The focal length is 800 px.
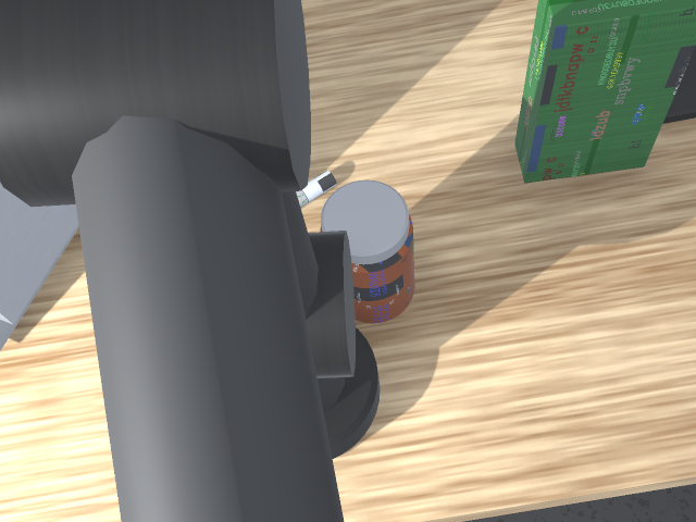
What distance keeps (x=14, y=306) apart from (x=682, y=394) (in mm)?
443

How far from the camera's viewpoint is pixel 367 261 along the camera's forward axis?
20.25 inches

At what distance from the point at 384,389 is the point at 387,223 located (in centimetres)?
13.3

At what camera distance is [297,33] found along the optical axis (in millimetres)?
266

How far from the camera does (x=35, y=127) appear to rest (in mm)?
226

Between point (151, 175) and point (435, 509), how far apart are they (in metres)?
0.386

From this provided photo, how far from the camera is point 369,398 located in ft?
1.775

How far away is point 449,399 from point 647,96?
25.5 centimetres

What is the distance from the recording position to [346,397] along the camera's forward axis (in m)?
0.542

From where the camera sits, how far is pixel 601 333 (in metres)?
0.584

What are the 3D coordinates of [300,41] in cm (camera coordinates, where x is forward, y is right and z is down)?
(27.4, -1.6, -7.5)

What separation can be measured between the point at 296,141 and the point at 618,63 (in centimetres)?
35.5

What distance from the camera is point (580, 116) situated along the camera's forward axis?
0.577 metres

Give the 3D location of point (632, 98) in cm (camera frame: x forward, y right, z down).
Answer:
(56.4, 20.0, -11.4)

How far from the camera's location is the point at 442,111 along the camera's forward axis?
689mm

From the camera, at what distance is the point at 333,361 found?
419 mm

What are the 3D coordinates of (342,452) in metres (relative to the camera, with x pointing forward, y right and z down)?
(0.553, -0.004, 0.132)
